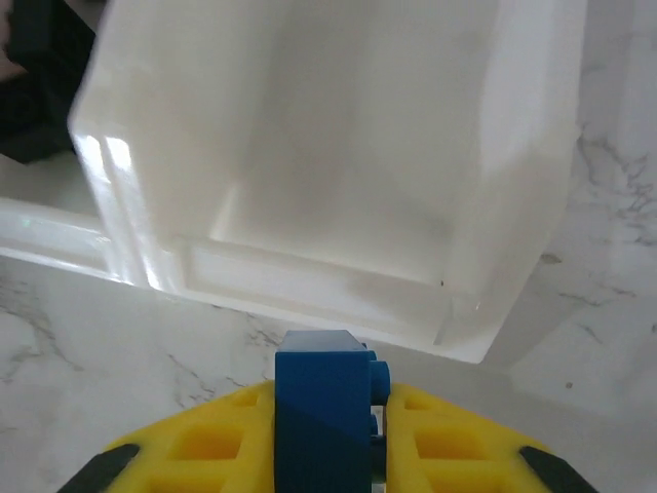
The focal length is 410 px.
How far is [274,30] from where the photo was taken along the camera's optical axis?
193 mm

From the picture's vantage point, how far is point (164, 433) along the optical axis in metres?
0.067

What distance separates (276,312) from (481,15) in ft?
0.546

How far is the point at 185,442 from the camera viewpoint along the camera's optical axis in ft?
0.216

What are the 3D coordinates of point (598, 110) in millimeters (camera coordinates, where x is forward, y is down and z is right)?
(177, -62, 120)

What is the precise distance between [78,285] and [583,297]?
222 mm

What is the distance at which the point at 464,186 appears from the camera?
175mm

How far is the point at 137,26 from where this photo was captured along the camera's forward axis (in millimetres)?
114

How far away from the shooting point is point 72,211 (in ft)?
0.629

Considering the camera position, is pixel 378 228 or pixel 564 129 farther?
pixel 378 228

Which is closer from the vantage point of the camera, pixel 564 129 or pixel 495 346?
pixel 564 129

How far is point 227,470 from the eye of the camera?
0.190 ft

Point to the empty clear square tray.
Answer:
(339, 155)

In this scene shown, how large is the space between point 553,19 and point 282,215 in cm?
11.8

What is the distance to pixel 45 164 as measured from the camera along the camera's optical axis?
19.7 centimetres

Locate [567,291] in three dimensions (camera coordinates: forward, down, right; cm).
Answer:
(16.4, 1.7, 9.8)

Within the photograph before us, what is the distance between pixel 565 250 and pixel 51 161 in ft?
0.790
